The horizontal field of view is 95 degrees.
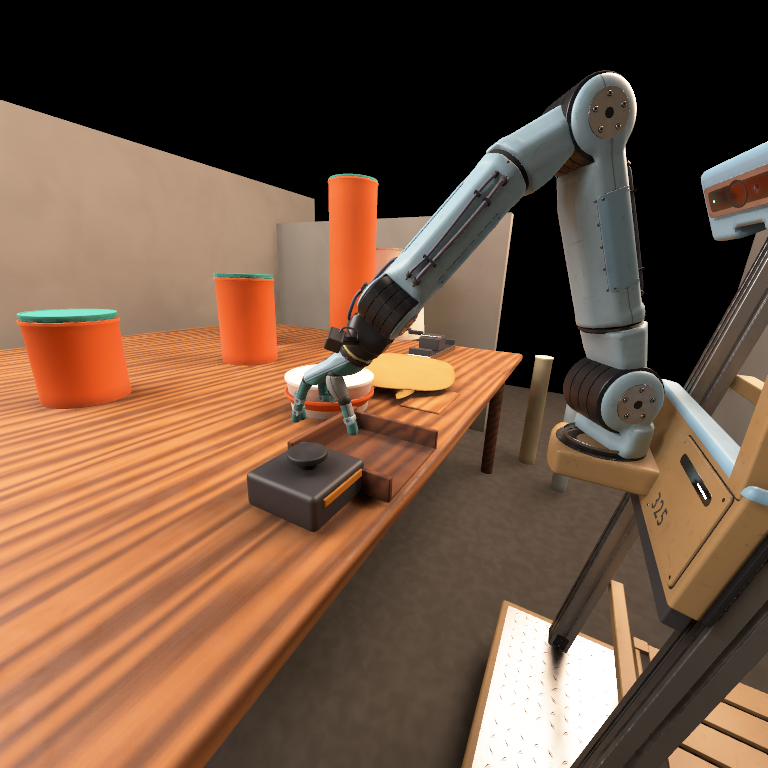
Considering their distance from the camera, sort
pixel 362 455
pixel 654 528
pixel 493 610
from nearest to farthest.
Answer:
1. pixel 654 528
2. pixel 362 455
3. pixel 493 610

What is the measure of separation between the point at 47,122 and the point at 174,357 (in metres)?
1.433

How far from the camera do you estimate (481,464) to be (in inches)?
84.94

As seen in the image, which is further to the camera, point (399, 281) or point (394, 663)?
point (394, 663)

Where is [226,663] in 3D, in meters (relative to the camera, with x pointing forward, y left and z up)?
(0.363, 0.163, -0.289)

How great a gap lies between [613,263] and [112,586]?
2.679ft

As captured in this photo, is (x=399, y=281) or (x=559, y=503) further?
(x=559, y=503)

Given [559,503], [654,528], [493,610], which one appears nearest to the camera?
[654,528]

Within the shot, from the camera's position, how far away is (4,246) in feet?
5.654

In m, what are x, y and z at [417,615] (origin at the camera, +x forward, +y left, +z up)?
(1.226, -0.117, -0.809)

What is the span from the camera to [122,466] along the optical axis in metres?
0.713

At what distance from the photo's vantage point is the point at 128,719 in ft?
1.033

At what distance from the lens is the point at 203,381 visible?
1.274m

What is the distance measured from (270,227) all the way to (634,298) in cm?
319.9

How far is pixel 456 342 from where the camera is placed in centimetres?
264.8

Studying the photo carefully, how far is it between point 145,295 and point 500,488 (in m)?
2.551

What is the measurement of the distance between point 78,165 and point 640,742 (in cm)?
298.5

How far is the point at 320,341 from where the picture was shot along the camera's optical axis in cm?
211.0

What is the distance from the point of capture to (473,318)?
2.544 meters

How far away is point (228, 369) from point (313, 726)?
117.9 centimetres

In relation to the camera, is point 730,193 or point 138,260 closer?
point 730,193

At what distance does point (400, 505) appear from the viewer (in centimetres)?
63.8

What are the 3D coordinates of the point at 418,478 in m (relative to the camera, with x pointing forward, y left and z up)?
(0.715, -0.070, -0.192)
